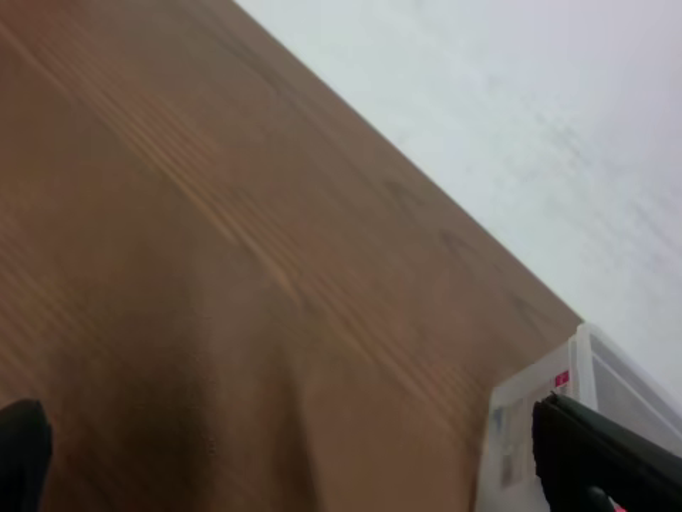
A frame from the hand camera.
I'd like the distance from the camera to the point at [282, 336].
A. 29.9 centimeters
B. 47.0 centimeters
A. 29.9 centimeters
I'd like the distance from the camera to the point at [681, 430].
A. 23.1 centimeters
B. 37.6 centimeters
B. 37.6 centimeters
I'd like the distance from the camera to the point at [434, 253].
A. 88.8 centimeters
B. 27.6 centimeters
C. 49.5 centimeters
C. 49.5 centimeters
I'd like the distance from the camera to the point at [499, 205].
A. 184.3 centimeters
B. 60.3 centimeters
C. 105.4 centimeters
B. 60.3 centimeters
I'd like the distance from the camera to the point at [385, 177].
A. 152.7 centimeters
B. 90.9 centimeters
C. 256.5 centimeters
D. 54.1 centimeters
D. 54.1 centimeters
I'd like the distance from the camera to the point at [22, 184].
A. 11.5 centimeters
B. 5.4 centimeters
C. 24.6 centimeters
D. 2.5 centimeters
C. 24.6 centimeters
